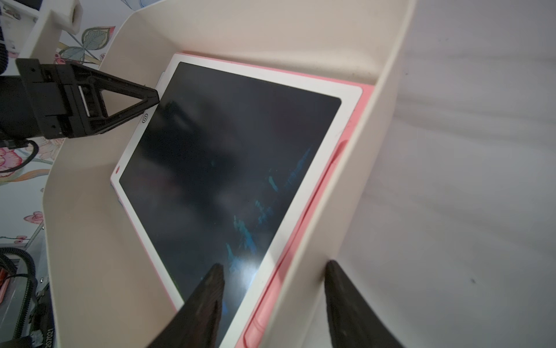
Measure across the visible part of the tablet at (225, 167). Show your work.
Physical size ≈ 18.8 cm
Edges: (167, 293), (272, 69)
Size in the image = √((272 - 167)² + (293 - 69)²) = 247 px
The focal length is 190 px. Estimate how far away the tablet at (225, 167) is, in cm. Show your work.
Depth = focal length · physical size / size in the image = 190 · 18.8 / 247 = 14.5 cm
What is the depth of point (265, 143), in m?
0.138
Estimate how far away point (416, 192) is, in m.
0.112
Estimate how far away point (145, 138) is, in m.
0.240
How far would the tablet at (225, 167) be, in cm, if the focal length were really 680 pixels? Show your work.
Depth = focal length · physical size / size in the image = 680 · 18.8 / 247 = 51.8 cm
